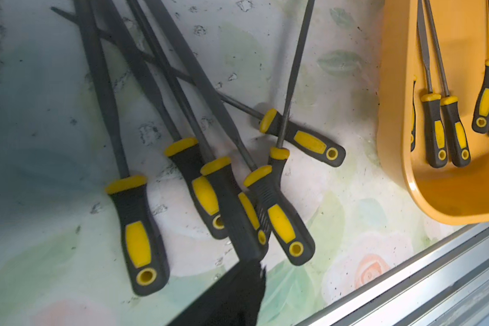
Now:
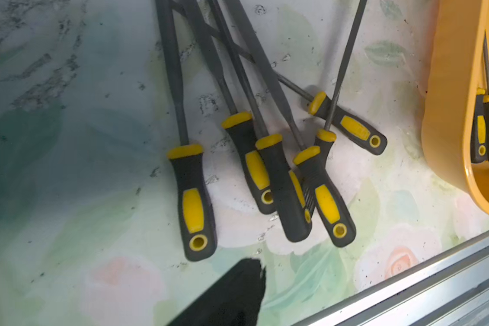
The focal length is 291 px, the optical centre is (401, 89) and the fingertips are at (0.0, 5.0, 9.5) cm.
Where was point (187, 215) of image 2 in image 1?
[132, 249]
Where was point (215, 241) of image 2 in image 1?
[166, 272]
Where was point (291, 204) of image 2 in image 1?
[243, 227]
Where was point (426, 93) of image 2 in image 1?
[380, 99]
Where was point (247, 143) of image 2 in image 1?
[193, 170]
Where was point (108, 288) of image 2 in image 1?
out of view
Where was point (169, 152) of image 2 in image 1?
[108, 187]
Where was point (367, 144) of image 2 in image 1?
[324, 157]
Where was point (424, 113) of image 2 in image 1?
[379, 120]
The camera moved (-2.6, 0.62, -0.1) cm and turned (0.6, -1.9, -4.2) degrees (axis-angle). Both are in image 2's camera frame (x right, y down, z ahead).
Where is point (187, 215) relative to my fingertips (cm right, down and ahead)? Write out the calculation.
Match in image 1: (132, 249)
Lens distortion: small
Corrected for the turn = (132, 249) rotated by (-0.6, 1.9, 4.2) degrees = (137, 229)
Parallax in x = 137 - 187 = -50 px
Pixels from centre = 137 - 401 = -264 px
Depth = (focal length · move right - pixels from centre · move ahead) / parallax = (291 · (-2.6) - (-264) · (-0.1)) / (-50) = (-756.6 - 26.4) / (-50) = -783 / (-50) = 15.7 cm
Right of the camera ≈ -11.6 cm
Down from the camera ≈ 6.3 cm
From the fingertips = (right, down, depth) - fingertips = (-11.6, 6.3, 15.7) - (0.0, 5.0, 9.5) = (-11.6, 1.3, 6.2) cm
Is that point where the fingertips would close? no
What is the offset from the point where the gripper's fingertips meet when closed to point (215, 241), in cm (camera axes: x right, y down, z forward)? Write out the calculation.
Match in image 1: (166, 272)
Lens distortion: small
Corrected for the turn = (166, 272) rotated by (-0.6, 1.9, 4.2) degrees = (168, 254)
Parallax in x = 168 - 215 = -47 px
Pixels from centre = 168 - 401 = -233 px
Depth = (focal length · move right - pixels from centre · move ahead) / parallax = (291 · (-2.6) - (-233) · (-0.1)) / (-47) = (-756.6 - 23.3) / (-47) = -779.9 / (-47) = 16.6 cm
Right of the camera ≈ -10.7 cm
Down from the camera ≈ 8.1 cm
From the fingertips = (right, down, depth) - fingertips = (-10.7, 8.1, 16.6) - (0.0, 5.0, 9.5) = (-10.7, 3.1, 7.1) cm
Is that point where the fingertips would close? no
